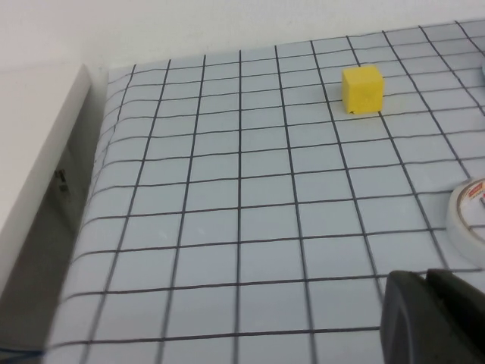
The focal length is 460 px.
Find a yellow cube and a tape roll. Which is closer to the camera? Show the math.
Yellow cube: at (362, 83), depth ≈ 46.6 cm
Tape roll: at (465, 216), depth ≈ 35.5 cm
Depths: 35.5 < 46.6
Closer to the camera: tape roll
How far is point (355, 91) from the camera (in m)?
0.471
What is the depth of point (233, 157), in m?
0.454
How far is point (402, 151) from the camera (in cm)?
43.1
